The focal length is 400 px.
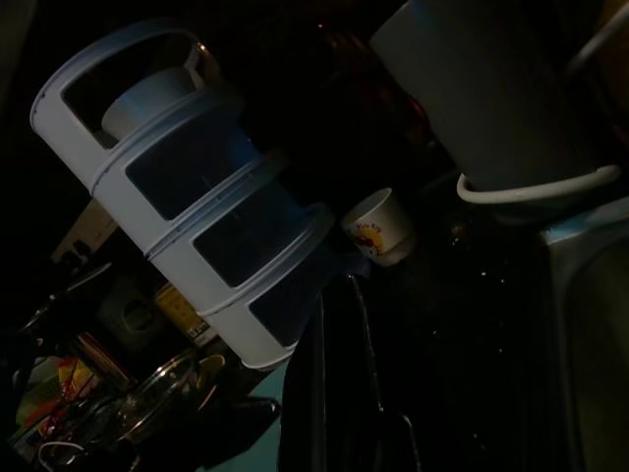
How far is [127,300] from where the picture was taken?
753 millimetres

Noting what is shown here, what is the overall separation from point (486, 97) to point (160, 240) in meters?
0.371

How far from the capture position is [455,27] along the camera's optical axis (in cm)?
32.8

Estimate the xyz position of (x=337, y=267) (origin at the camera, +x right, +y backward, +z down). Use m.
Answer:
(0.033, -0.577, 0.058)

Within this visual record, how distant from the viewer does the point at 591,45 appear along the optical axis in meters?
0.340

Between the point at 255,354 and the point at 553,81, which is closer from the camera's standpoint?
the point at 553,81

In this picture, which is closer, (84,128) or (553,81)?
(553,81)

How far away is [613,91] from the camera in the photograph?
0.365 meters

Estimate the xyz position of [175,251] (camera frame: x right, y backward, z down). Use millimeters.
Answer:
(-162, -460, 27)

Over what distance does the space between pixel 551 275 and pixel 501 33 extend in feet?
0.698

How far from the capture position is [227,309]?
1.527 ft

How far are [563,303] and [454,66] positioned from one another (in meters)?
0.219

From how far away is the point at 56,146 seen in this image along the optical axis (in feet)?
1.474

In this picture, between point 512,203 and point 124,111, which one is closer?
point 512,203

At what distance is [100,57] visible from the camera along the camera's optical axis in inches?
15.98

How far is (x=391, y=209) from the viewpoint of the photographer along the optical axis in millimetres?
499

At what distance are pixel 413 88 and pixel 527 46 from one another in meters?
0.099

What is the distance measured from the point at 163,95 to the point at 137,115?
3.9 cm

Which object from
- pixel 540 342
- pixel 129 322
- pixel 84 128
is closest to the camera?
pixel 540 342

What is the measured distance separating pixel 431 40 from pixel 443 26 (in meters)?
0.014

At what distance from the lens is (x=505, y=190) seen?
38.2 cm

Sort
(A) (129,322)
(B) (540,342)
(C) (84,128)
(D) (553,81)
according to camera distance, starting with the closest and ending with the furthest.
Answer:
1. (B) (540,342)
2. (D) (553,81)
3. (C) (84,128)
4. (A) (129,322)

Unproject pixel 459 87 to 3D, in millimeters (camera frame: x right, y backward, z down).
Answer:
(128, -349, -125)
